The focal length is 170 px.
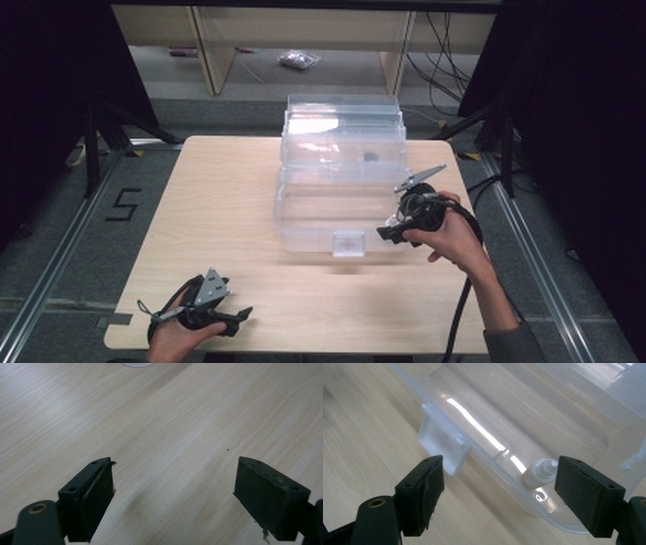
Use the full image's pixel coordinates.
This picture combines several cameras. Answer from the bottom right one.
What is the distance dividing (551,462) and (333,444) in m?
0.33

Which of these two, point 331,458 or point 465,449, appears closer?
point 465,449

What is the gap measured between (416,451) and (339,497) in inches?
4.88

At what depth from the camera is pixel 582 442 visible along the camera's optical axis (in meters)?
0.26

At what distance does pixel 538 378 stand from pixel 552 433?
109mm

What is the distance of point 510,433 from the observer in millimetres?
265

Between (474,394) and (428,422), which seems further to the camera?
(474,394)

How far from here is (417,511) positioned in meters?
0.07

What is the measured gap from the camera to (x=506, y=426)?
269 millimetres

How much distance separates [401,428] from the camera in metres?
0.27

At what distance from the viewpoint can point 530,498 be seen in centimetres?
23.4

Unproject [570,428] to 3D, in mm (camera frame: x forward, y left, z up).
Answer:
(267, -139, 42)

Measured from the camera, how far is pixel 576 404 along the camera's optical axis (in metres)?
0.28

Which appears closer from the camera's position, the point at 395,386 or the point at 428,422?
the point at 428,422

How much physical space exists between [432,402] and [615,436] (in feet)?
0.91

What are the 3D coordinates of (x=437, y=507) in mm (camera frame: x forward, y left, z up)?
(232, 66, -76)

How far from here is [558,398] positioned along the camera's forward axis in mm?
284
